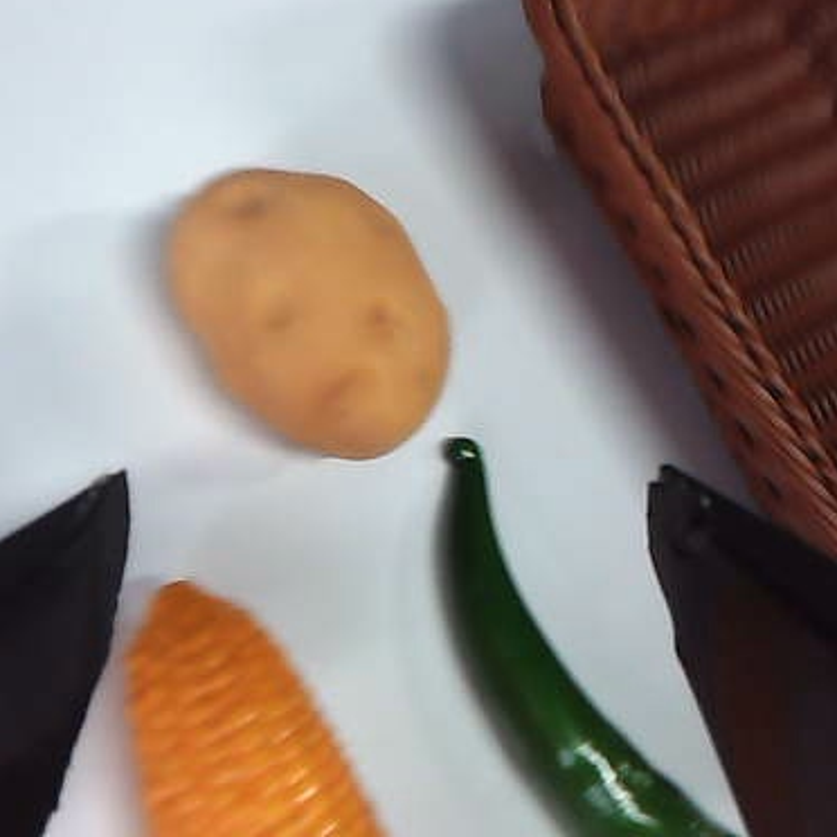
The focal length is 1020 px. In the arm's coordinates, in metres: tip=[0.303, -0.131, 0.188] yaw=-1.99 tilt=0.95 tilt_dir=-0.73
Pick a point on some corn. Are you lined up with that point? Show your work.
Corn: at (241, 723)
Going straight down, the gripper lands at: (185, 672)
Offset right in the picture ~ 0.012 m
Offset up in the picture ~ -0.011 m
Picture right, in the arm's axes = (cos(yaw), sin(yaw)) = (cos(-1.99), sin(-1.99)) = (-0.407, -0.913)
Picture up, in the arm's axes = (-sin(yaw), cos(yaw)) = (0.913, -0.407)
Move = offset right * picture right + offset up * picture up = 0.012 * (-0.407, -0.913) + (-0.011) * (0.913, -0.407) = (-0.015, -0.006) m
Target = tip + move = (0.303, -0.131) + (-0.015, -0.006) = (0.288, -0.137) m
Length of the move = sqrt((-0.015)**2 + (-0.006)**2) = 0.016 m
Lined up (within 0.02 m)? 0.016 < 0.02, so yes
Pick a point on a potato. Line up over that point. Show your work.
Potato: at (309, 309)
Going straight down, the gripper lands at: (185, 672)
Offset right in the picture ~ 0.019 m
Offset up in the picture ~ 0.086 m
Picture right, in the arm's axes = (cos(yaw), sin(yaw)) = (cos(-1.99), sin(-1.99)) = (-0.407, -0.913)
Picture up, in the arm's axes = (-sin(yaw), cos(yaw)) = (0.913, -0.407)
Move = offset right * picture right + offset up * picture up = 0.019 * (-0.407, -0.913) + 0.086 * (0.913, -0.407) = (0.071, -0.052) m
Target = tip + move = (0.303, -0.131) + (0.071, -0.052) = (0.374, -0.183) m
Length of the move = sqrt(0.071**2 + (-0.052)**2) = 0.088 m
Already lined up (within 0.02 m)? 0.088 >= 0.02, so no
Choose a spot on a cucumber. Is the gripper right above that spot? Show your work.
Cucumber: at (534, 680)
Going straight down, the gripper lands at: (185, 672)
Offset right in the picture ~ 0.102 m
Offset up in the picture ~ 0.008 m
Picture right, in the arm's axes = (cos(yaw), sin(yaw)) = (cos(-1.99), sin(-1.99)) = (-0.407, -0.913)
Picture up, in the arm's axes = (-sin(yaw), cos(yaw)) = (0.913, -0.407)
Move = offset right * picture right + offset up * picture up = 0.102 * (-0.407, -0.913) + 0.008 * (0.913, -0.407) = (-0.034, -0.096) m
Target = tip + move = (0.303, -0.131) + (-0.034, -0.096) = (0.269, -0.227) m
Length of the move = sqrt((-0.034)**2 + (-0.096)**2) = 0.102 m
Lined up (within 0.02 m)? 0.102 >= 0.02, so no
